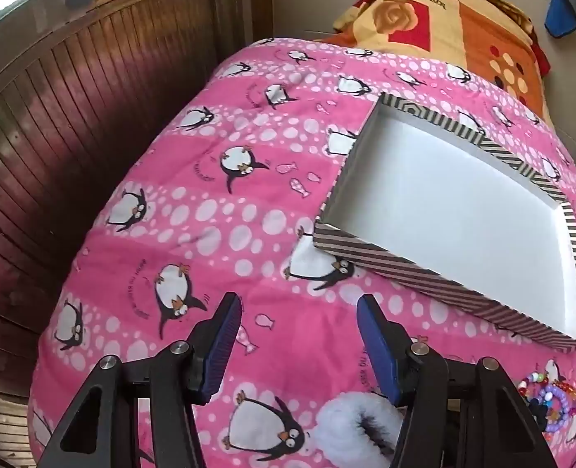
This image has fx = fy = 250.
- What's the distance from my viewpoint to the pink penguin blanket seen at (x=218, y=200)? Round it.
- 22 centimetres
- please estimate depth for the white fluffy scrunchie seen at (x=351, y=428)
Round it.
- 10 centimetres
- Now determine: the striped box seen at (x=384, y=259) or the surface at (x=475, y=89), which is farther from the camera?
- The surface at (x=475, y=89)
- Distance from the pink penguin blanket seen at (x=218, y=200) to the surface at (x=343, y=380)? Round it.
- 18 centimetres
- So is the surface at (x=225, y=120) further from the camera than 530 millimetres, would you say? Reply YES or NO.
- NO
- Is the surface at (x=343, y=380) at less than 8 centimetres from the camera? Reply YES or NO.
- NO
